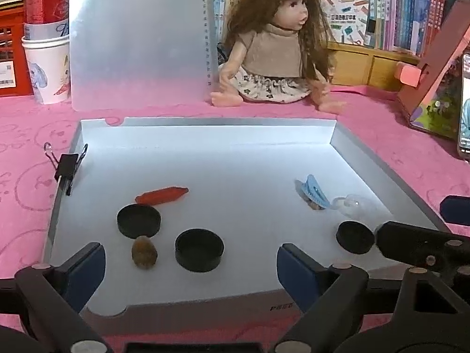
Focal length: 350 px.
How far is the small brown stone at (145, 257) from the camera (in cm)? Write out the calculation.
Real size ≈ 2.1 cm
Edge pixels: (136, 239), (150, 267)
Size in the image = √((150 − 136)² + (267 − 239)²) = 31 px
Distance from the camera = focal length × real size / size in the image = 350 × 2.1 / 31 = 23.7 cm
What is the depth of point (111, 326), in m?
0.174
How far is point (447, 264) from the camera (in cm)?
10.6
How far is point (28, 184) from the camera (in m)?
0.302
